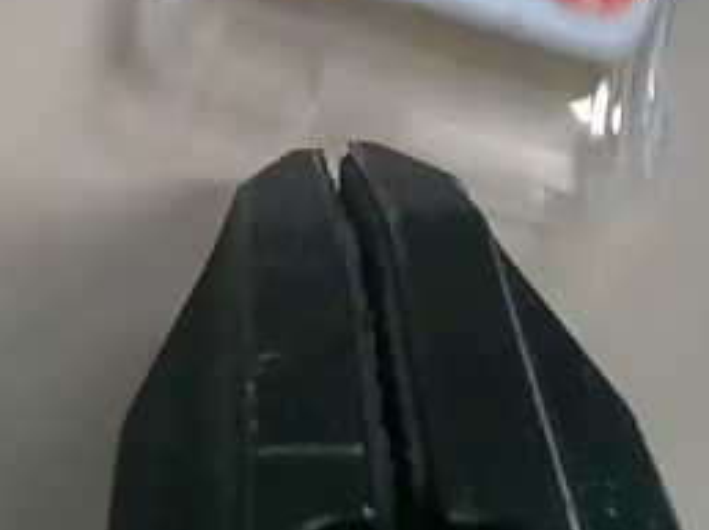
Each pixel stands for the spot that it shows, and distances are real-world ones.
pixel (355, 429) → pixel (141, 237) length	5 cm
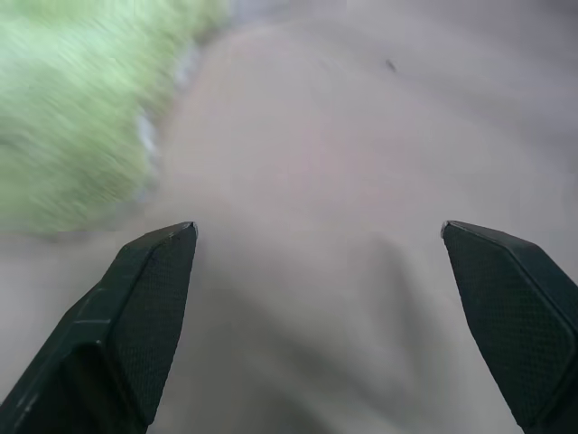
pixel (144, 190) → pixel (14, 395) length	8 cm
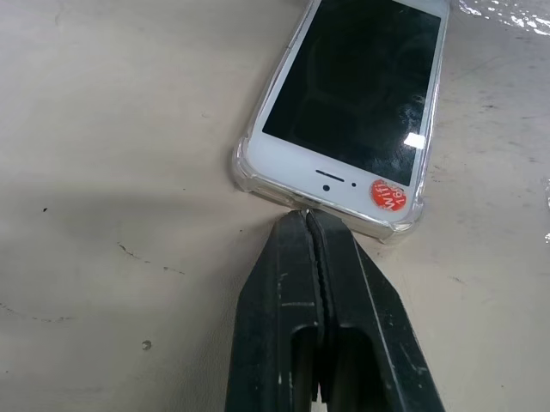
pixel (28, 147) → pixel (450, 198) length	14 cm
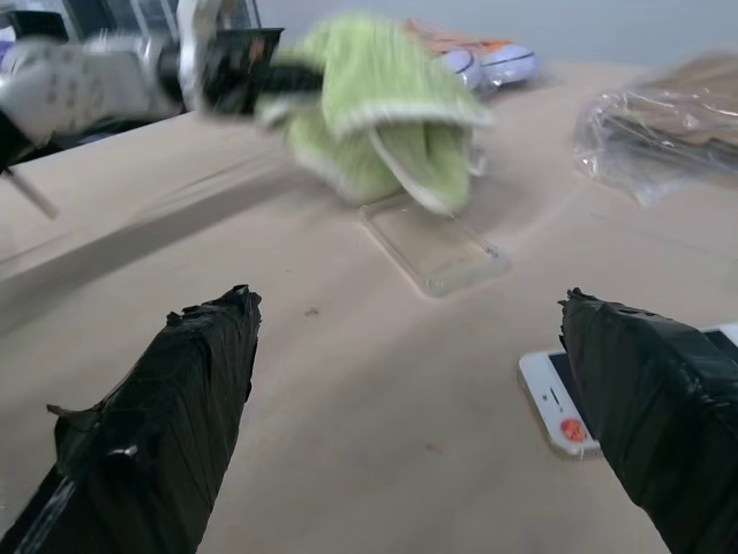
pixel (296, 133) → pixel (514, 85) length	36 cm
